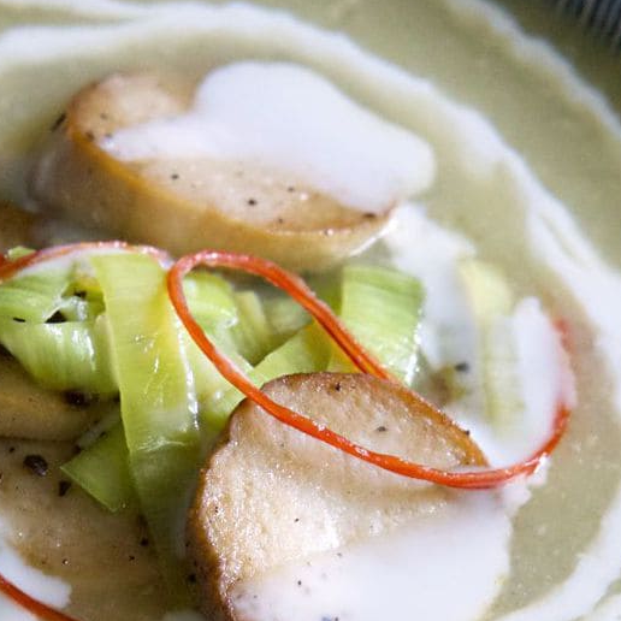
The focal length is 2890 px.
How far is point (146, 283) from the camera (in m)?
0.32
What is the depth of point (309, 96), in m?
0.35
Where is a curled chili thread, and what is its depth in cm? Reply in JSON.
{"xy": [175, 273], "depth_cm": 32.0}
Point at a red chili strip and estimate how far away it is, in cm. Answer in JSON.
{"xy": [350, 354], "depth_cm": 32.2}
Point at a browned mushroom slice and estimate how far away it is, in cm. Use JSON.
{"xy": [188, 187], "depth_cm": 33.6}
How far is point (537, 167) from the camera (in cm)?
35.1
